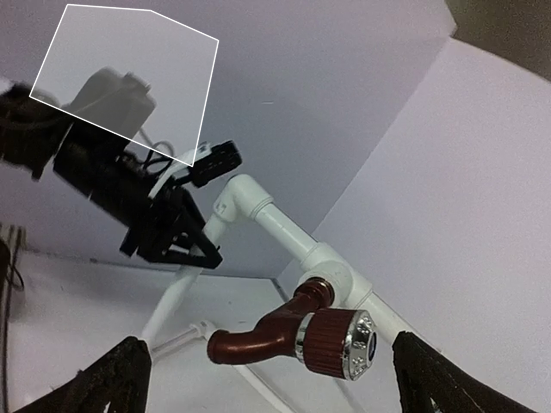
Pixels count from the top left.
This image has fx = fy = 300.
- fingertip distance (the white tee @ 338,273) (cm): 15.2
